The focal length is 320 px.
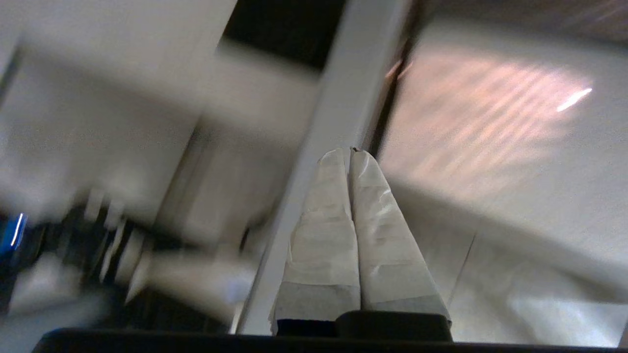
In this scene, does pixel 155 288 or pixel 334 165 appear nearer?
pixel 334 165

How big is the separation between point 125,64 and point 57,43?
171 millimetres

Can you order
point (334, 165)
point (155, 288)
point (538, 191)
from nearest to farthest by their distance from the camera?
point (334, 165) → point (155, 288) → point (538, 191)

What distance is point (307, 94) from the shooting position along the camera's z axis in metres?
0.469

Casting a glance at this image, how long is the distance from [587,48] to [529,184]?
197 mm

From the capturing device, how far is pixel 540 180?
1.356 feet

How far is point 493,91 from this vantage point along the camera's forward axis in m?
0.435

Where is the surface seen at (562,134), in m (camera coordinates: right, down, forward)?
(0.327, -0.055, 0.413)

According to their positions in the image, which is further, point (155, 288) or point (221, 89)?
point (221, 89)

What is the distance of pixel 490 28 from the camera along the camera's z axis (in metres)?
0.441

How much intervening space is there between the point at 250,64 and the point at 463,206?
0.380 metres

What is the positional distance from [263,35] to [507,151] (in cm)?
39.5

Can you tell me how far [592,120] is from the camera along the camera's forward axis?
0.407 m

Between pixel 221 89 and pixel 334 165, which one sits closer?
pixel 334 165

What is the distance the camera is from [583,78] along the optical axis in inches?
16.30

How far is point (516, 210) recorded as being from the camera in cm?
41.7

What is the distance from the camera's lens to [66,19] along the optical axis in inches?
23.30

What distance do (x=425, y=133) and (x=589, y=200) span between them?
0.221m

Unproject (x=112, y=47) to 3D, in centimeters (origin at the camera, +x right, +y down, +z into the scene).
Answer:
(-36.2, -23.0, 56.0)

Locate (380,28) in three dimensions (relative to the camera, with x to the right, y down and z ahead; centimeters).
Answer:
(3.7, -8.3, 17.6)

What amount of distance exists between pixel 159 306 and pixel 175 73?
394 millimetres

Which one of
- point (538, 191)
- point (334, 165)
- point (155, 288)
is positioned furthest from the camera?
point (538, 191)

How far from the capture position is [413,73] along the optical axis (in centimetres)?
45.8
